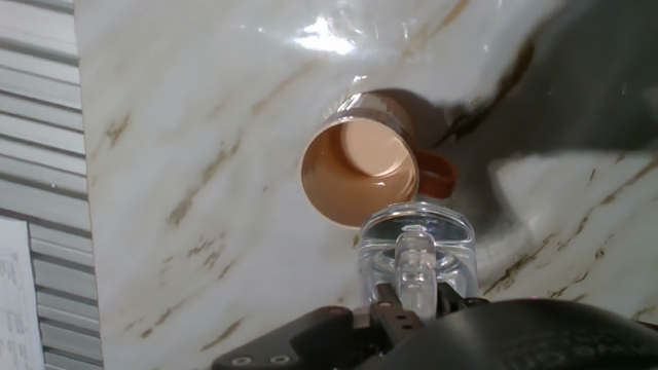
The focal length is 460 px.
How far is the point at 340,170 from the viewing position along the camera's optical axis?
41.3 centimetres

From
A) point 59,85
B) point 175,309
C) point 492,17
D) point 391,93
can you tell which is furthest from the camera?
point 175,309

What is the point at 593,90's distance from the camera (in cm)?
37.4

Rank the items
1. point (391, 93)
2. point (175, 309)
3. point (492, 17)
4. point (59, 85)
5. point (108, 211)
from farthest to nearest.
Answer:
point (175, 309) > point (108, 211) > point (59, 85) > point (391, 93) > point (492, 17)

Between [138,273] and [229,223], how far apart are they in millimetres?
130

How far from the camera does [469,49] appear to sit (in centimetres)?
37.6

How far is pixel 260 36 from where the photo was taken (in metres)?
0.398

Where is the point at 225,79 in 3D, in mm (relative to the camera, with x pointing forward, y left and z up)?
(417, 98, 96)

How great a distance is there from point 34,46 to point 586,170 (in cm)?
51.1

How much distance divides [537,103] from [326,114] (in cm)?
17.6

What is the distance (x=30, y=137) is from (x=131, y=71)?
0.470ft

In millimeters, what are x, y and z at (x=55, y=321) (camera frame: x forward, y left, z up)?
(562, 338, -162)

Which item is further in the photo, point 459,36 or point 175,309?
point 175,309

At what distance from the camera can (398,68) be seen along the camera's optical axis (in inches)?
15.34

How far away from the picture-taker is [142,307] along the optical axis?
528mm

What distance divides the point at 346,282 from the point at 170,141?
0.223 m

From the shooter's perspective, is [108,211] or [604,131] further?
[108,211]

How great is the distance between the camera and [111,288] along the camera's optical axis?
1.723ft

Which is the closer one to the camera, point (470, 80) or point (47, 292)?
point (470, 80)

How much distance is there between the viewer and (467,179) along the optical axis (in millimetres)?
415

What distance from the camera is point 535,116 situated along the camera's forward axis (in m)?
0.387

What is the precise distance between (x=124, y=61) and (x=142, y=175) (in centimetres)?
11.1

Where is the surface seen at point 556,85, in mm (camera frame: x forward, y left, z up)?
(376, -178, 81)
